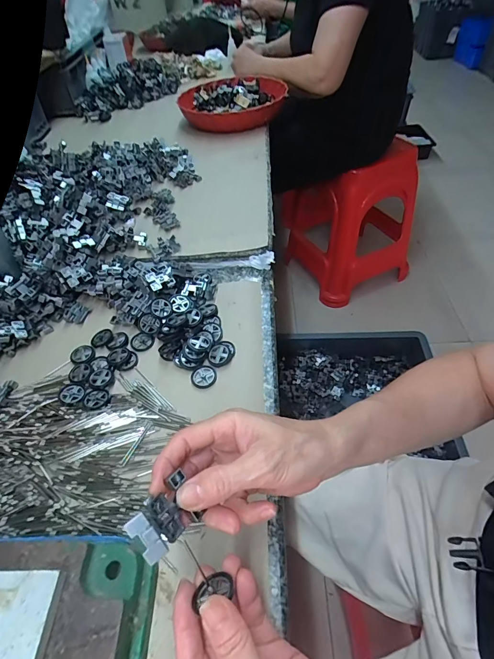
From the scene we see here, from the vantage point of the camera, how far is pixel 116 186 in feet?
2.00

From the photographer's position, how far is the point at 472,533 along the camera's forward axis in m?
0.38

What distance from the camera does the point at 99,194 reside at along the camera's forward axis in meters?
0.59

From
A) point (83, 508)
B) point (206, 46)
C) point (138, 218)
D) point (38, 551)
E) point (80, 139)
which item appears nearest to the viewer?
point (38, 551)

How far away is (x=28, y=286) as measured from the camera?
1.532 ft

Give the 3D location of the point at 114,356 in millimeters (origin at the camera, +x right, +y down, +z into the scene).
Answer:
(-154, 31, 421)

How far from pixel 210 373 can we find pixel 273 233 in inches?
9.58

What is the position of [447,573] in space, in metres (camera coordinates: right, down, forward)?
(0.197, 0.240, 0.358)

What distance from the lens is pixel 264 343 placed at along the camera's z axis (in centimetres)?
42.8

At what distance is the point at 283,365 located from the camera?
1033 millimetres

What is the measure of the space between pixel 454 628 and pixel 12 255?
63.9cm

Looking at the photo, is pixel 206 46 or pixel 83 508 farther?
pixel 206 46

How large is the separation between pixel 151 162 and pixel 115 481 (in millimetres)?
543

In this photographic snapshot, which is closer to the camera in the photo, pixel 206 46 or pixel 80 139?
pixel 80 139

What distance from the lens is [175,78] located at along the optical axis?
3.351ft

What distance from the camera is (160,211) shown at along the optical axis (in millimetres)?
579

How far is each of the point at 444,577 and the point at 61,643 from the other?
0.34 metres

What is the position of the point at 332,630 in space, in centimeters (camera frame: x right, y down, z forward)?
(16.7, 58.3, 70.7)

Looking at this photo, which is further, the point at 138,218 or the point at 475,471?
the point at 138,218

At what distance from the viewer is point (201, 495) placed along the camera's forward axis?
225mm

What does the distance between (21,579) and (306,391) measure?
0.82 metres

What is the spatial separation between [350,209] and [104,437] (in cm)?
105.6

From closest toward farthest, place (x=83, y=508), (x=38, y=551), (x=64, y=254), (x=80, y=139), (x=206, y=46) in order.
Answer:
(x=38, y=551) → (x=83, y=508) → (x=64, y=254) → (x=80, y=139) → (x=206, y=46)
